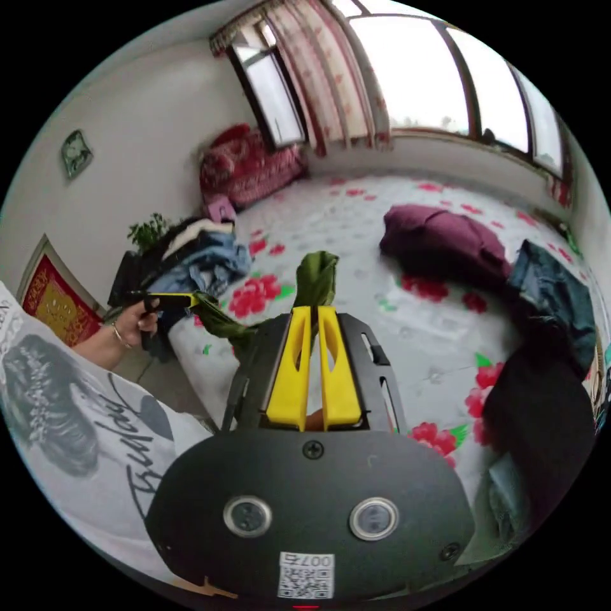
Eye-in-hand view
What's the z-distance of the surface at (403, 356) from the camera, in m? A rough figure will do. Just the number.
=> 0.34
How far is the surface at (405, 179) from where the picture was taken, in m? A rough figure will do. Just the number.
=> 1.03
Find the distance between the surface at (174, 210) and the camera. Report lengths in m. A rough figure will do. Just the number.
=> 1.30
